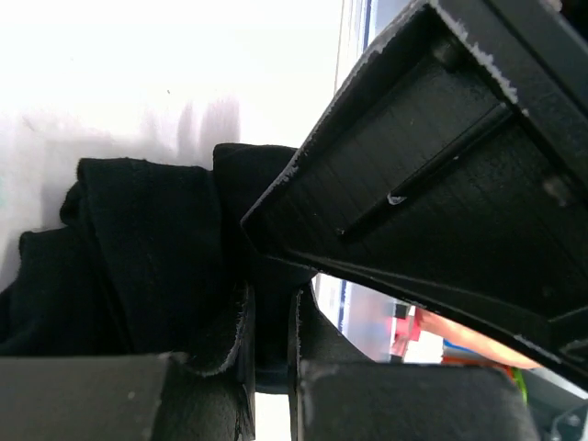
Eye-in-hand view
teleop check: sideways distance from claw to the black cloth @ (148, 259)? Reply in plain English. That's 3.5 cm to the left.
